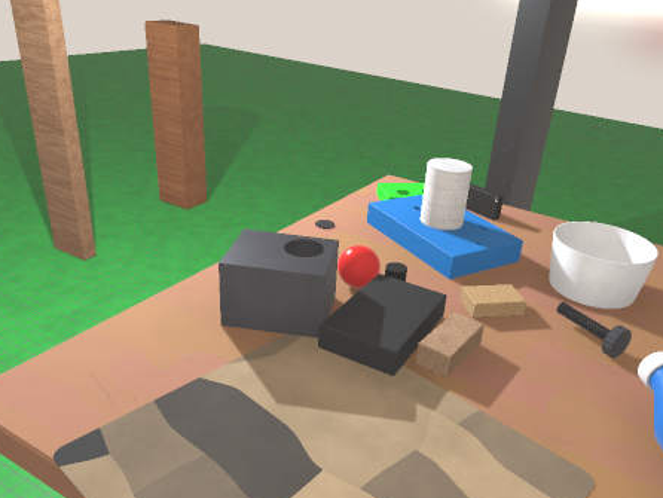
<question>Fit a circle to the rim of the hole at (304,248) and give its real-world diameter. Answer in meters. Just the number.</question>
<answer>0.036</answer>
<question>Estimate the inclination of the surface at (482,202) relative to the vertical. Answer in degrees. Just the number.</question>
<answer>0</answer>
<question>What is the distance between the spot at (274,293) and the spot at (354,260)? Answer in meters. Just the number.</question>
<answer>0.104</answer>
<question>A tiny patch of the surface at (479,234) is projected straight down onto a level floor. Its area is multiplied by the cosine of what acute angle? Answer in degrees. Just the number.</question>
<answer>0</answer>
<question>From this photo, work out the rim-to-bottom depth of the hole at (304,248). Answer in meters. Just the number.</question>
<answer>0.011</answer>
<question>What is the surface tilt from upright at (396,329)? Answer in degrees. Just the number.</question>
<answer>90</answer>
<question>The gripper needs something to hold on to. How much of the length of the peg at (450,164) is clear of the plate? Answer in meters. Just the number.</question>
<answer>0.069</answer>
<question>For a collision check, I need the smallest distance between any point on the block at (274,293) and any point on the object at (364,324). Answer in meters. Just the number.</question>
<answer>0.004</answer>
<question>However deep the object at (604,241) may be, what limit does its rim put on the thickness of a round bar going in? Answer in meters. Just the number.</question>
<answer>0.101</answer>
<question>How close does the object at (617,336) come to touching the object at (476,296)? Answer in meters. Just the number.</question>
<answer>0.028</answer>
